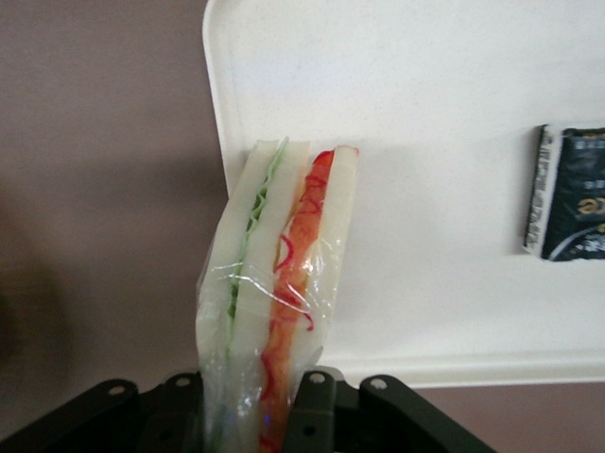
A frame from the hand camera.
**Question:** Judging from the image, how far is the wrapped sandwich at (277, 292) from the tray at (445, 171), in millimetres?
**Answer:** about 140 mm

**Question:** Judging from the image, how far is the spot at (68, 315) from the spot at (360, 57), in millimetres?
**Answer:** about 275 mm

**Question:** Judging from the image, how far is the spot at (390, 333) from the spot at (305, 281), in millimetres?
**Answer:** about 149 mm

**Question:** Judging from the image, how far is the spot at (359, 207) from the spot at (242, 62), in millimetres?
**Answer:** about 108 mm

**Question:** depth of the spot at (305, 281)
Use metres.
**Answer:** about 0.14 m

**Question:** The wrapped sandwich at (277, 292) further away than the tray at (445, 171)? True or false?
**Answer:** false

